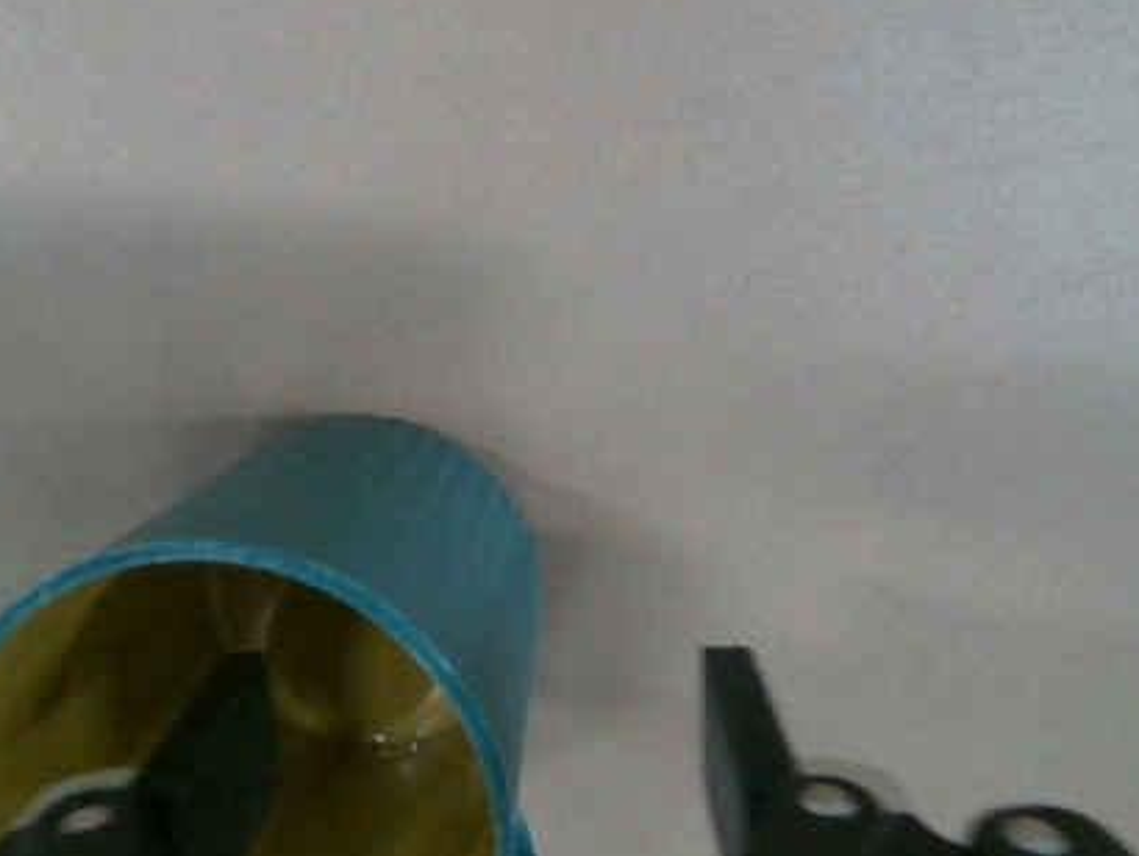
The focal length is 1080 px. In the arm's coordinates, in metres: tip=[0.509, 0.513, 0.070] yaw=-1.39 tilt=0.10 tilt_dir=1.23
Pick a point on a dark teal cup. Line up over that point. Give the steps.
Dark teal cup: pixel (356, 604)
Spot straight below the gripper: (489, 682)
Error right in the image ≈ -0.013 m
Error up in the image ≈ 0.023 m
Image right, in the arm's axes = (cos(yaw), sin(yaw)) = (cos(-1.39), sin(-1.39)) = (0.180, -0.984)
Image up, in the arm's axes = (-sin(yaw), cos(yaw)) = (0.984, 0.180)
Move = error right · image right + error up · image up = -0.013 · (0.180, -0.984) + 0.023 · (0.984, 0.180) = (0.020, 0.017) m
Target = tip + move = (0.509, 0.513) + (0.020, 0.017) = (0.529, 0.530) m
Distance to move = √(0.020² + 0.017²) = 0.026 m
Lined up before moving (within 0.02 m)? 0.026 ≥ 0.02, so no
